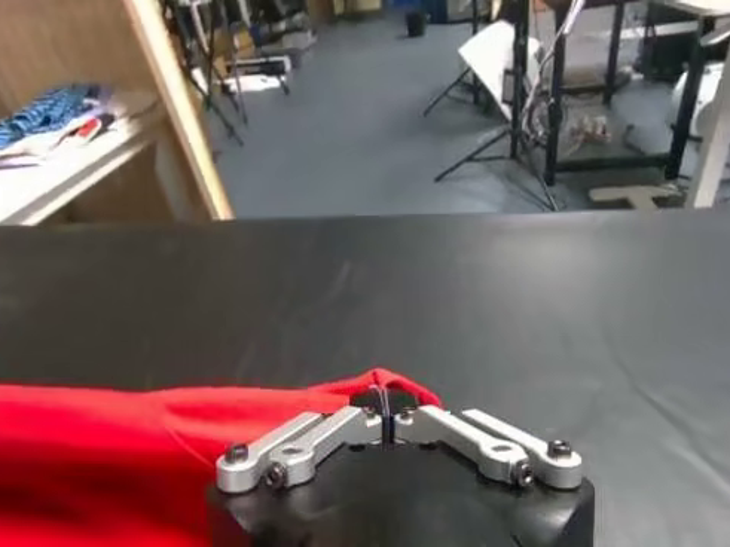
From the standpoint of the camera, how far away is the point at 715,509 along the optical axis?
0.795ft

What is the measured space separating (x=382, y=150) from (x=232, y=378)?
2562 mm

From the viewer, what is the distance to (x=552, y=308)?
37.5 centimetres

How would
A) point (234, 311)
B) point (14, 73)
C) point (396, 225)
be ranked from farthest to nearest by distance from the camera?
point (14, 73) > point (396, 225) > point (234, 311)

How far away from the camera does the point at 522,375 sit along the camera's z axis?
1.078ft

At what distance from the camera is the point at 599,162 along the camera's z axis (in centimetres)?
216.7

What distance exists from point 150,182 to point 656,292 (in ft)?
3.821

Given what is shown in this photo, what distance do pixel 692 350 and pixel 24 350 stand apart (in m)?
0.534

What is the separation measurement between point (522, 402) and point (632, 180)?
2.110m

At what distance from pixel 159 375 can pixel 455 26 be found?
5740 mm

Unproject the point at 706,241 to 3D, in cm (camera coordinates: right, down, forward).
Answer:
(28.6, -2.7, 41.1)

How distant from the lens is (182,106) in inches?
40.51

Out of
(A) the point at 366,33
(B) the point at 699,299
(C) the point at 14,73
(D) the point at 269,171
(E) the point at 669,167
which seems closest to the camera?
(B) the point at 699,299

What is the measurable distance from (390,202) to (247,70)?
3117 millimetres

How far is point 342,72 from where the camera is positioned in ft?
14.524

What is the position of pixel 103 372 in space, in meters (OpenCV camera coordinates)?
(-0.213, 0.080, 0.392)

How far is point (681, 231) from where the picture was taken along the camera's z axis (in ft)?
1.404

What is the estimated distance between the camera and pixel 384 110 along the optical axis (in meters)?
3.359

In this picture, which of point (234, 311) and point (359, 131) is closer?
point (234, 311)

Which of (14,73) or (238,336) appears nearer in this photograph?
(238,336)

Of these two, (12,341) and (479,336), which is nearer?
(479,336)

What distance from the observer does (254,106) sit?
392.2cm

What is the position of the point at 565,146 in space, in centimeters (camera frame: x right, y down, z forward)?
(97.9, -61.9, 240.7)
